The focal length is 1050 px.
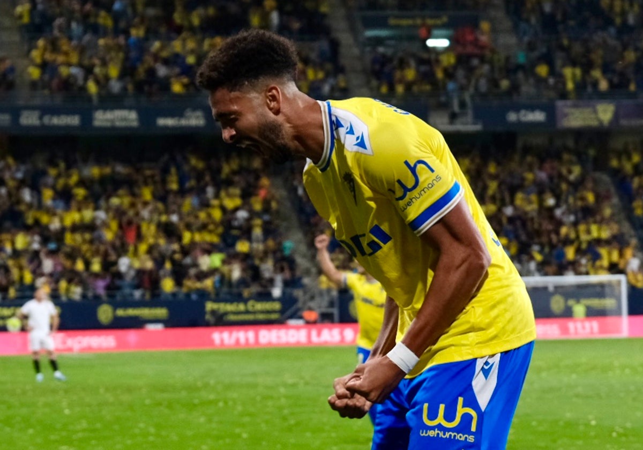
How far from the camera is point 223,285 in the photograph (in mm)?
29438

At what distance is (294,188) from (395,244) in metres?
30.5

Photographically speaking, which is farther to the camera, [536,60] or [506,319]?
[536,60]

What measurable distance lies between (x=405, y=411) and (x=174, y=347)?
2423 centimetres

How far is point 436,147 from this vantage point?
3.58 m

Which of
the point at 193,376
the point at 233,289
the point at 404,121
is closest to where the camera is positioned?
the point at 404,121

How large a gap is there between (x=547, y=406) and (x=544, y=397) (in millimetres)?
1110

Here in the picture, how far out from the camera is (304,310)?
28.7 metres

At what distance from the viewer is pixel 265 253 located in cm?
3083

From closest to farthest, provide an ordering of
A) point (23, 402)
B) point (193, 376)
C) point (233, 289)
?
1. point (23, 402)
2. point (193, 376)
3. point (233, 289)

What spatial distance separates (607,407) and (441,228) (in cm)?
1236

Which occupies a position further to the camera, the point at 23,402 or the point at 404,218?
the point at 23,402

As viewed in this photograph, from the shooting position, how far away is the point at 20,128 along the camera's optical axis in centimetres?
3256

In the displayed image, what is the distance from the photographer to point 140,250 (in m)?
30.0

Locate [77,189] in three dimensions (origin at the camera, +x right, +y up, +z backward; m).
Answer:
(-7.46, 1.09, -32.03)

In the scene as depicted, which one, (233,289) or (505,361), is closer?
(505,361)

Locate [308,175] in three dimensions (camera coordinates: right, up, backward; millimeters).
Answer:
(-47, 186, -3922)

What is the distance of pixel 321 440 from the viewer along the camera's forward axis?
472 inches

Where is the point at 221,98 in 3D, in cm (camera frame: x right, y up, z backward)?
(-34, 43, -355)

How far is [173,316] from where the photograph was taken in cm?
2811

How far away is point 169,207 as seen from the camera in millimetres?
32188

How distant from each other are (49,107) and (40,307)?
13.0 metres

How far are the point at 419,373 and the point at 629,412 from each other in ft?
37.2
